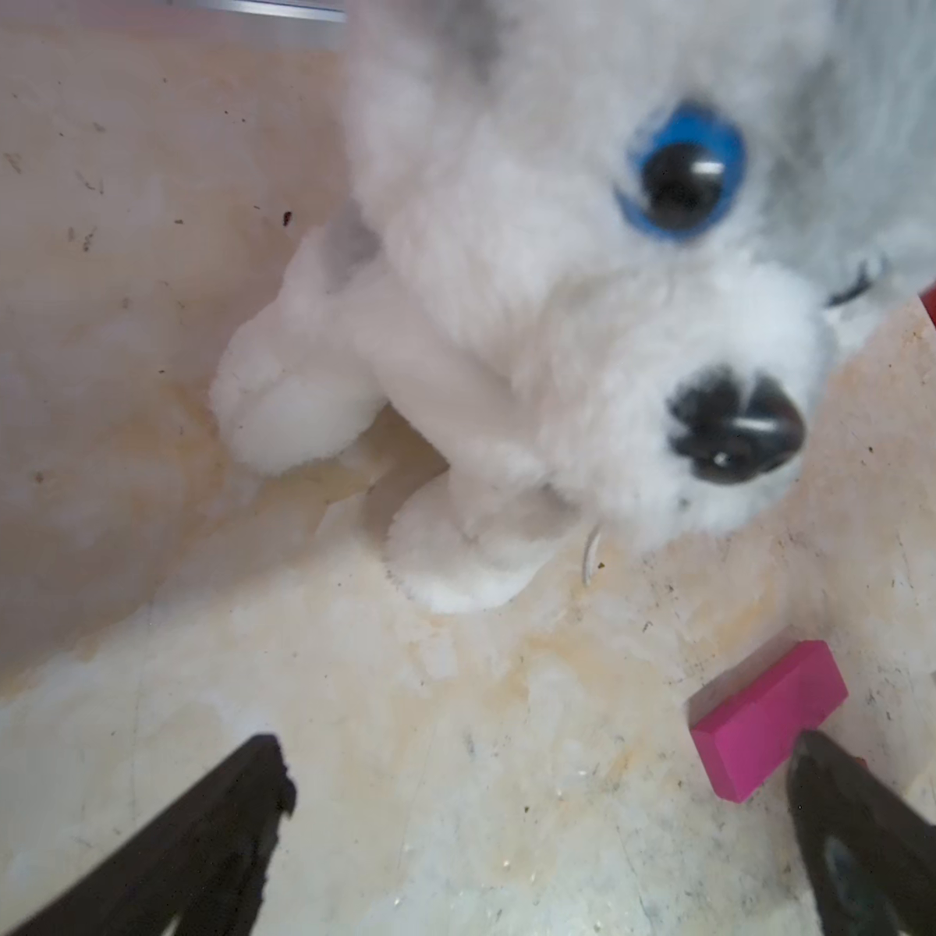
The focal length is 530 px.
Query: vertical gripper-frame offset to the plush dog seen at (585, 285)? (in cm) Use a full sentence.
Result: The up/down move of the end effector in its own frame that lines it up with the plush dog seen at (585, 285) is 8 centimeters up.
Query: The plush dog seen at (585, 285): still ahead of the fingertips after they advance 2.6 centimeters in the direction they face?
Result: no
